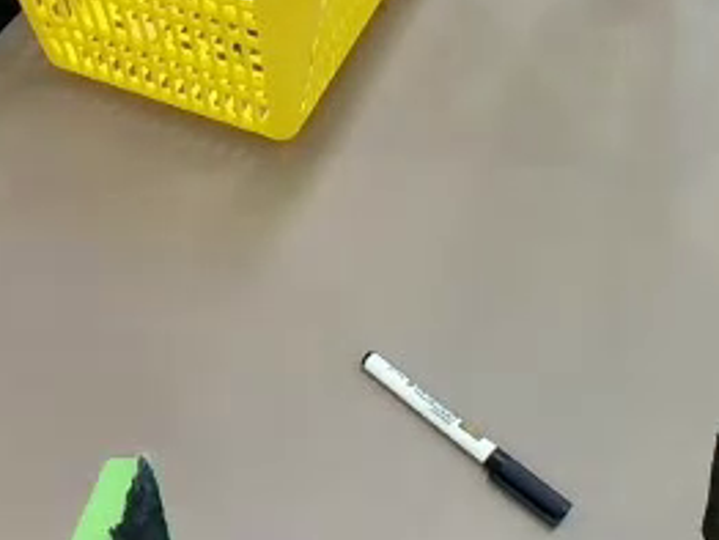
Question: Point (119,308) from point (552,75), distance? Measure in cm.
Answer: The segment joining point (119,308) and point (552,75) has a length of 34.0 centimeters.

Question: Camera distance of the white-barrelled marker located at (467,439)? Measure in cm.
Answer: Seen from the camera, the white-barrelled marker located at (467,439) lies at a depth of 51.6 centimeters.

Question: Can you tell me which is farther away, point (520,143) or point (369,505)?
Answer: Seen from the camera, of point (520,143) and point (369,505) the further one is point (520,143).

Question: Assess if point (119,308) is at a larger distance from the camera than point (552,75).
Answer: No.

